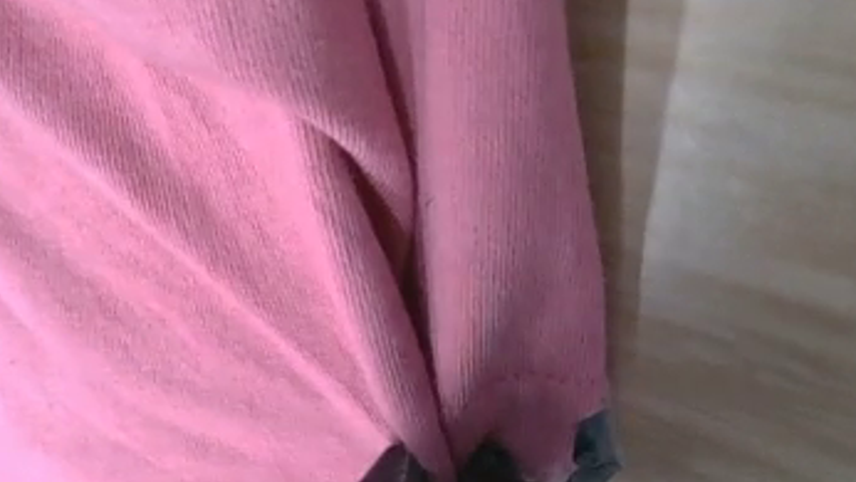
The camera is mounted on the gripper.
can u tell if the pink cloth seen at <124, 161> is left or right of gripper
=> left
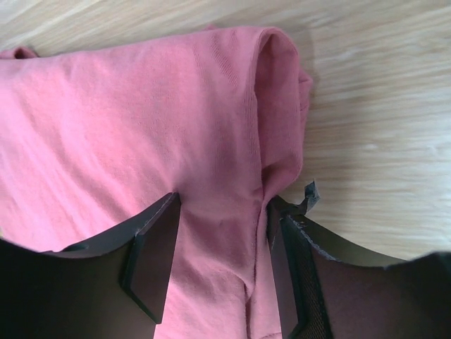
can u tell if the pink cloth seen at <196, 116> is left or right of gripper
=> left
